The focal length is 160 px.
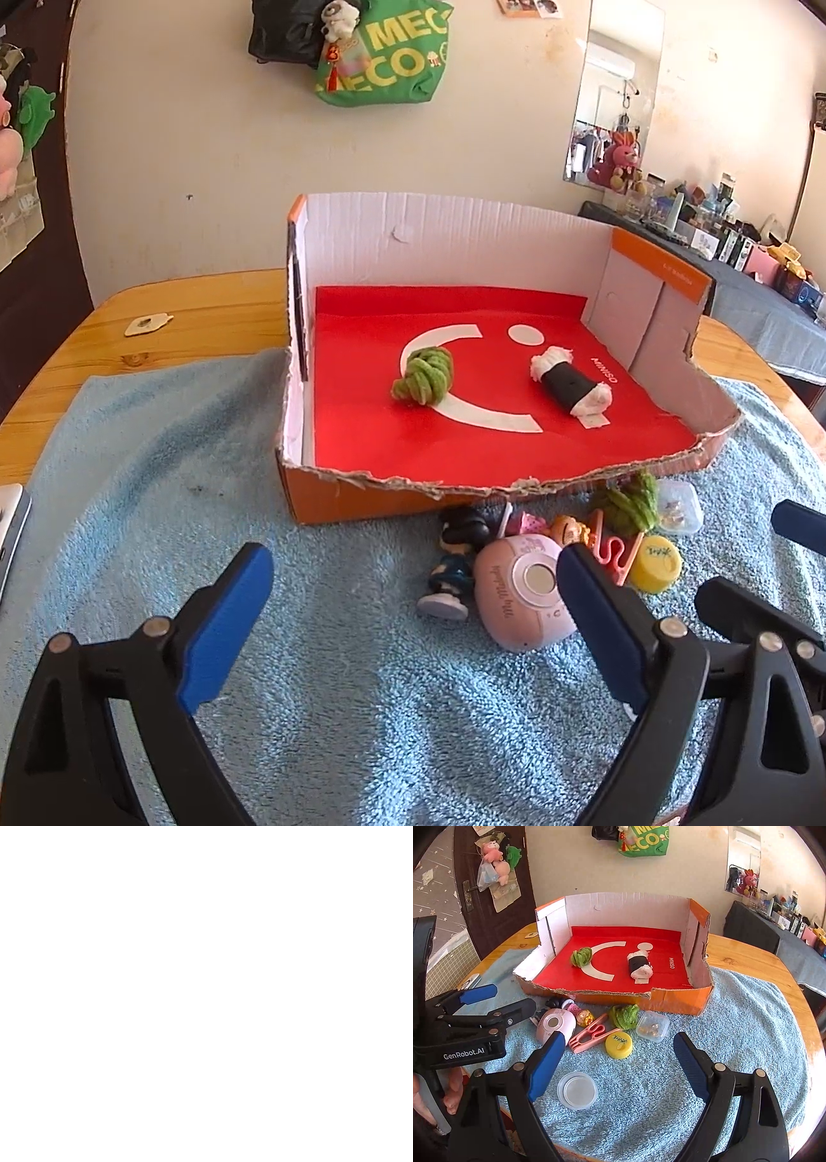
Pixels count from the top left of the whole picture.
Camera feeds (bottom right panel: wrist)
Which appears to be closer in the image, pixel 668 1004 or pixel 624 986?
pixel 668 1004

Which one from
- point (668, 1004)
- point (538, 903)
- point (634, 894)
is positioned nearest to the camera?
point (668, 1004)

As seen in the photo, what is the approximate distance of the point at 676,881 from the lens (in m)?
0.924

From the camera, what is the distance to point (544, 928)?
26.8 cm

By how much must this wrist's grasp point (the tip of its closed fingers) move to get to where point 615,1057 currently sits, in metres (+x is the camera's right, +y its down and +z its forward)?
(-0.005, 0.034, 0.030)

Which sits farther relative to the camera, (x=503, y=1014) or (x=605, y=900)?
(x=605, y=900)

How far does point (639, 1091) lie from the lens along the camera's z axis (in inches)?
5.32

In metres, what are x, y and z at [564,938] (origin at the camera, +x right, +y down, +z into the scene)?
(-0.126, -0.123, 0.343)

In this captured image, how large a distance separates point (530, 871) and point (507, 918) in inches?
22.04

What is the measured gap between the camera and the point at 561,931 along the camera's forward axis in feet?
1.066

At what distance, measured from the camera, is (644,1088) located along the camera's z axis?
5.42 inches

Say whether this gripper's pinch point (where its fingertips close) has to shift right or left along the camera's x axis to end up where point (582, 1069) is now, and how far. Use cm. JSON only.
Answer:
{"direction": "left", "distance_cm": 4.0}

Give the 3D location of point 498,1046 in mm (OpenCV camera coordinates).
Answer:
(-82, 37, 81)

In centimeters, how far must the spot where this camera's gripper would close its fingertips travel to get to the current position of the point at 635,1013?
6.0

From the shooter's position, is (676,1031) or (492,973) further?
(492,973)

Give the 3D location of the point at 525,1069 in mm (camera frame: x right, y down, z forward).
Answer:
(-49, 41, 66)

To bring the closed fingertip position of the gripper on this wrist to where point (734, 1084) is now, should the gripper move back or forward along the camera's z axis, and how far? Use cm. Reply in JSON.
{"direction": "back", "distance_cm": 7.8}

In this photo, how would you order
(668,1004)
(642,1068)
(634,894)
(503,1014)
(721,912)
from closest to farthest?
(503,1014)
(642,1068)
(668,1004)
(634,894)
(721,912)

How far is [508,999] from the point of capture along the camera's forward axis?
234 mm

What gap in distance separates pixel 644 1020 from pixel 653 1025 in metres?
0.013

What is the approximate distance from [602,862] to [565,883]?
40.4 cm

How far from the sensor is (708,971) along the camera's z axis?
0.176 m

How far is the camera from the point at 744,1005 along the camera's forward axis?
0.645 ft

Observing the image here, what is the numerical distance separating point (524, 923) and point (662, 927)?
1.548 metres

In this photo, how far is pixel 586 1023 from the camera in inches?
7.29

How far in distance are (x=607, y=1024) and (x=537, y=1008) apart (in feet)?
0.368

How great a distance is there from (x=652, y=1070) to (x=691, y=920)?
0.265 m
